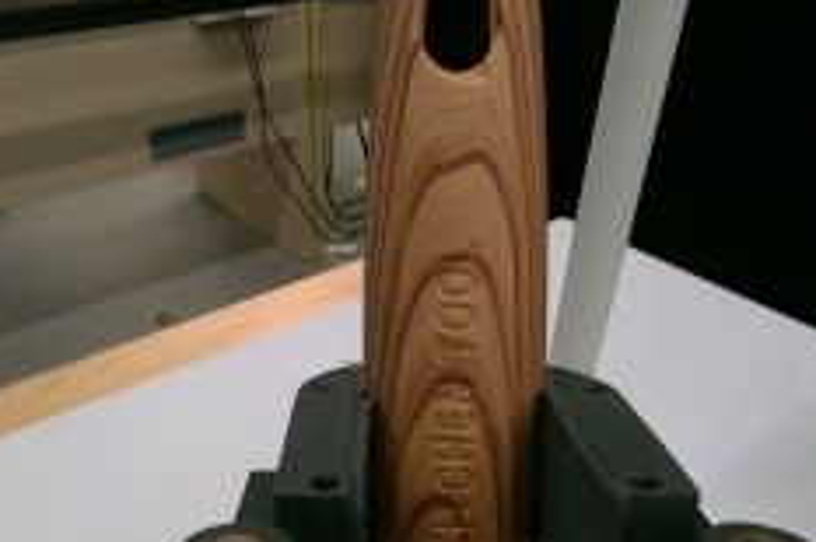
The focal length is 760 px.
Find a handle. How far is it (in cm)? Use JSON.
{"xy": [453, 424], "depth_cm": 9.5}
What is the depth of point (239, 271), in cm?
185.6
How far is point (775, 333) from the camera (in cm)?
54.5
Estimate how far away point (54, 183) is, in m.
1.417
